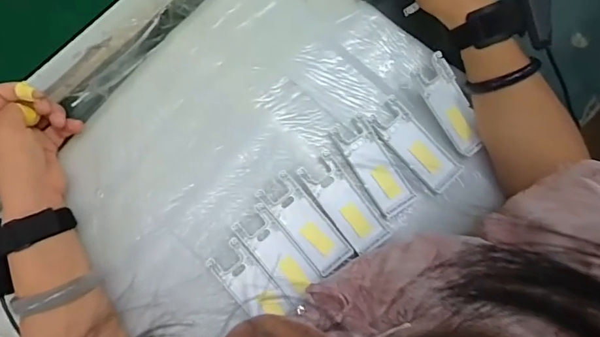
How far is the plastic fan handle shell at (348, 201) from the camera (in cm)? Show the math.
Edges: (320, 153), (386, 239)
True size ≈ 10.7 cm
Size in the image = √((386 − 320)² + (239 − 153)²) = 108 px
Focal length ≈ 450 px
Distance = focal length × true size ÷ size in the image = 450 × 10.7 ÷ 108 = 44.6 cm
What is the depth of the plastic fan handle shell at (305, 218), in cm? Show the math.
Edges: (278, 175), (348, 259)
True size ≈ 10.8 cm
Size in the image = √((348 − 278)² + (259 − 175)²) = 109 px
Distance = focal length × true size ÷ size in the image = 450 × 10.8 ÷ 109 = 44.6 cm
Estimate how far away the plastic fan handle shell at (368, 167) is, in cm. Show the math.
Edges: (343, 124), (402, 209)
True size ≈ 10.5 cm
Size in the image = √((402 − 343)² + (209 − 124)²) = 103 px
Distance = focal length × true size ÷ size in the image = 450 × 10.5 ÷ 103 = 45.9 cm
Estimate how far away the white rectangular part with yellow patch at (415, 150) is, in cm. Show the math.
Edges: (378, 109), (449, 184)
True size ≈ 10.7 cm
Size in the image = √((449 − 378)² + (184 − 109)²) = 103 px
Distance = focal length × true size ÷ size in the image = 450 × 10.7 ÷ 103 = 46.7 cm
